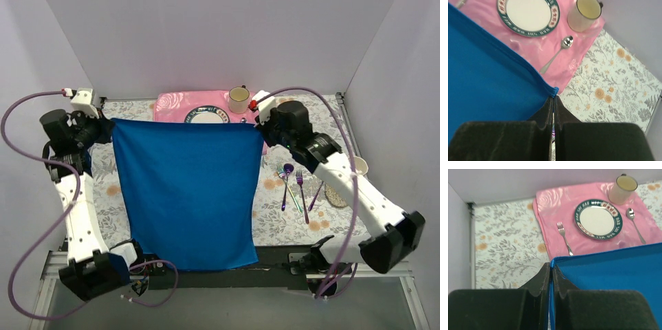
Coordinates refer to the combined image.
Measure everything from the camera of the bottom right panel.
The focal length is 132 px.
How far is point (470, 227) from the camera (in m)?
0.529
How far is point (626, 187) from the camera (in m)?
0.541
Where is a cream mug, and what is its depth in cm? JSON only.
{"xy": [622, 189], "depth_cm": 52.1}
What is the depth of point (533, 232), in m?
0.518
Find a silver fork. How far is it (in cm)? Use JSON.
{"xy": [564, 237], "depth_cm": 50.8}
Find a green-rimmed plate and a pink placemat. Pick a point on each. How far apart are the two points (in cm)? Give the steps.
Green-rimmed plate: pixel (598, 219), depth ≈ 54.8 cm
Pink placemat: pixel (558, 206), depth ≈ 56.0 cm
Gap across the image ≈ 17.9 cm
Depth gap = 56.0 − 54.8 = 1.2 cm
Distance = √(gap across the image² + depth gap²) = √(17.9² + 1.2²) = 17.9 cm
